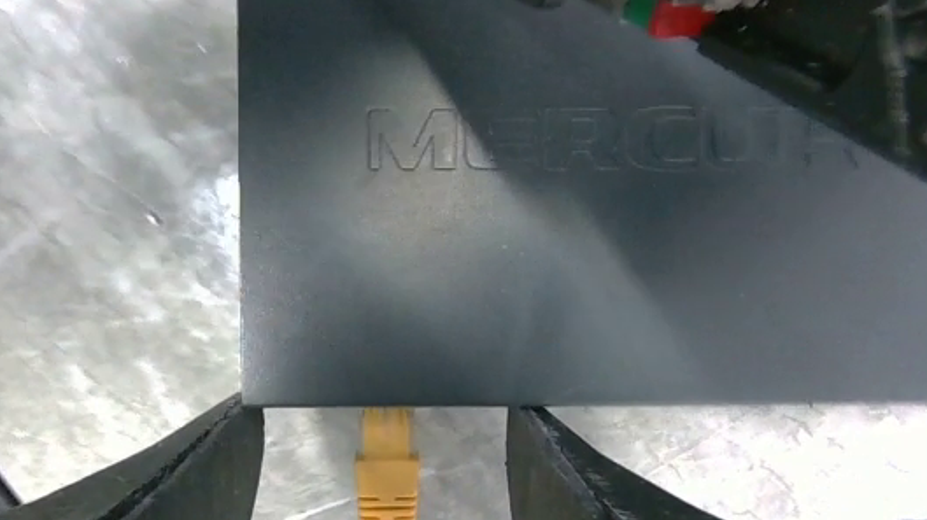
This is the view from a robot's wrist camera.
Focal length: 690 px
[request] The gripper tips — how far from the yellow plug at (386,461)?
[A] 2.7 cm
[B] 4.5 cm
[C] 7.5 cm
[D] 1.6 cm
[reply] D
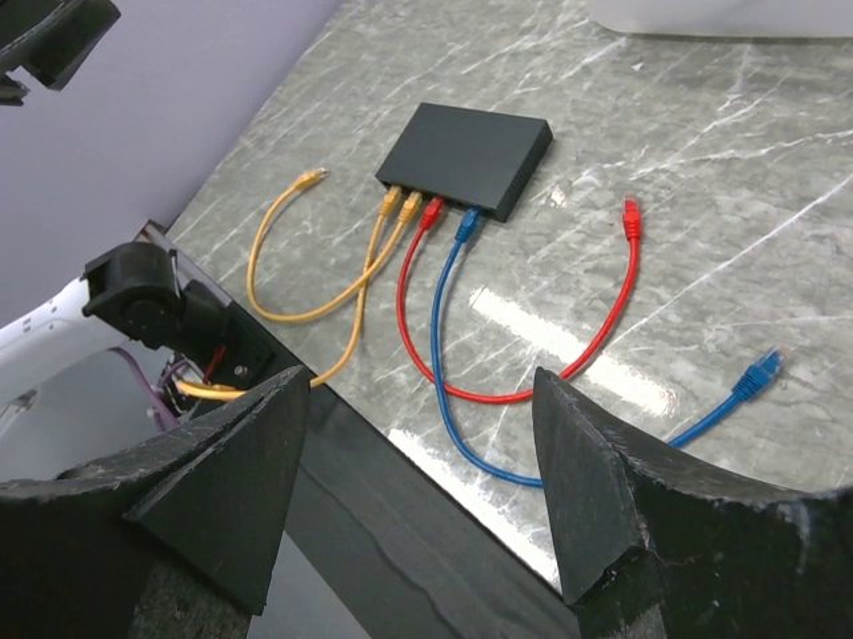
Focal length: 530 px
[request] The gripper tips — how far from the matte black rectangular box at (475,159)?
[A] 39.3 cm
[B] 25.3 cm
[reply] A
